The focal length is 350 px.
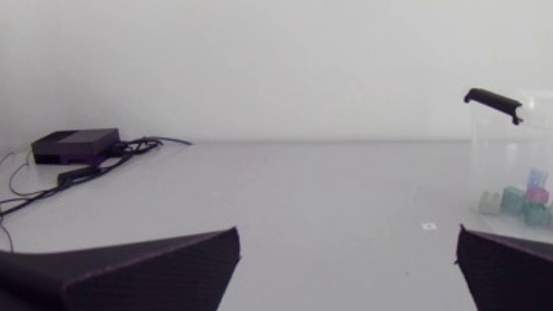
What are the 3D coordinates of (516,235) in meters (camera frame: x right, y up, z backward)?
(0.306, -0.109, -0.368)

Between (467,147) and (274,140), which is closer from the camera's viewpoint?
(467,147)

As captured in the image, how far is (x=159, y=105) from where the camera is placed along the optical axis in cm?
84.2

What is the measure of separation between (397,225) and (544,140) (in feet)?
0.733

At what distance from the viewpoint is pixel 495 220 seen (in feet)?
1.357

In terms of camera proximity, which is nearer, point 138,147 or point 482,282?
point 482,282

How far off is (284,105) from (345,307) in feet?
1.805

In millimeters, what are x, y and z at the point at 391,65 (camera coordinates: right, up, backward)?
(251, 200, -728)

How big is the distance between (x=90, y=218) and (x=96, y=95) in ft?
1.541

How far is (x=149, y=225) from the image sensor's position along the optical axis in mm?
493

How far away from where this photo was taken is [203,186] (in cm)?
61.6

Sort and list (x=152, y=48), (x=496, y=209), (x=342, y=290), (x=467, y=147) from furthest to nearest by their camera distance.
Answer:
(x=152, y=48), (x=467, y=147), (x=496, y=209), (x=342, y=290)

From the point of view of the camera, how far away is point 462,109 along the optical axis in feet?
2.408

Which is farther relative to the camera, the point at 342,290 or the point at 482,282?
the point at 342,290

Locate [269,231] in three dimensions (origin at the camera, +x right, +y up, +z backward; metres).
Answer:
(-0.011, -0.100, -0.460)

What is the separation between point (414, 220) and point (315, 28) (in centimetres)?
47.3

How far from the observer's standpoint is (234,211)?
522 millimetres

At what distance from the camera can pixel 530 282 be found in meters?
0.058

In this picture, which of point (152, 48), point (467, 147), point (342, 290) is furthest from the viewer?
point (152, 48)

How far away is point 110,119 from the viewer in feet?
2.878

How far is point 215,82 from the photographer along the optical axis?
0.802 meters

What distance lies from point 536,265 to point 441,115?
0.773 m

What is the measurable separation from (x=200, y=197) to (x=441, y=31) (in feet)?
1.991
